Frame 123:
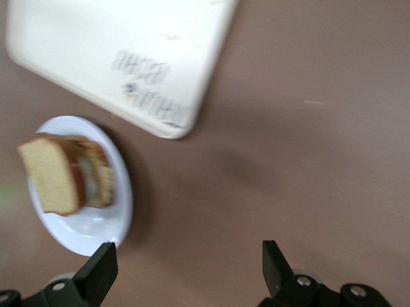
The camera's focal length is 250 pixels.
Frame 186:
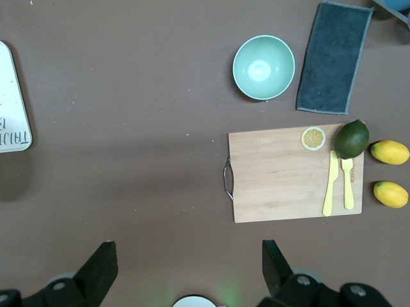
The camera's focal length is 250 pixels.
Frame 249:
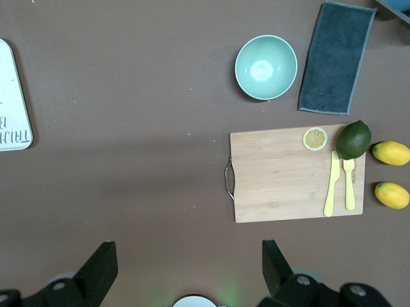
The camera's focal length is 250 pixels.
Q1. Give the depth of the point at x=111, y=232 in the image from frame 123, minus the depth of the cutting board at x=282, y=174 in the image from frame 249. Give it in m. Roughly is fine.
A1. -0.26m

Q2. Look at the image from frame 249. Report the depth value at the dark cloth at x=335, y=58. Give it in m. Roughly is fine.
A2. 0.56m

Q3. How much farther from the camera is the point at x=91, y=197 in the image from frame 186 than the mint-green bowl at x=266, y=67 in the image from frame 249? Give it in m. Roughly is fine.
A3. 0.09m

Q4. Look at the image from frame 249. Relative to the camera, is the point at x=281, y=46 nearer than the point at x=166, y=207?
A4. Yes

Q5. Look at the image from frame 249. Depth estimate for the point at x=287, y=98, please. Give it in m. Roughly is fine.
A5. 0.59m

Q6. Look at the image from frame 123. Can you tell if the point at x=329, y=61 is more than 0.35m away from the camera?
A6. No

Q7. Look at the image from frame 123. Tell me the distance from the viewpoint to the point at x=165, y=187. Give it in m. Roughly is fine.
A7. 0.34m

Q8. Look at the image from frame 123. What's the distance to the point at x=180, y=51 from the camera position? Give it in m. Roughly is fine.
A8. 0.30m

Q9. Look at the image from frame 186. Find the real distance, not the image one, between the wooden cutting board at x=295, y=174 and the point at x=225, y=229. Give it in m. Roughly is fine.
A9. 0.23m

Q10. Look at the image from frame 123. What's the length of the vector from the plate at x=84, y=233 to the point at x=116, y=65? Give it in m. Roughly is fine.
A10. 0.27m

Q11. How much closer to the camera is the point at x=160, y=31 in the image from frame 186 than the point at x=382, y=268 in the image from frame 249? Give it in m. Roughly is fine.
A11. 0.10m

